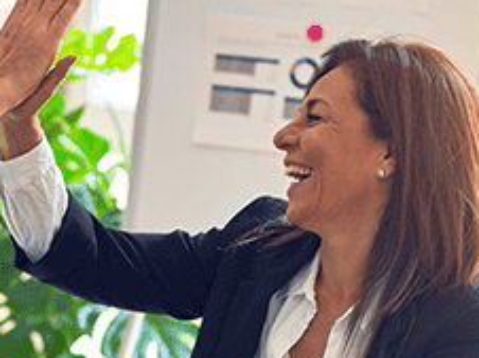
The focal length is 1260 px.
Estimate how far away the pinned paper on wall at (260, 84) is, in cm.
248.2
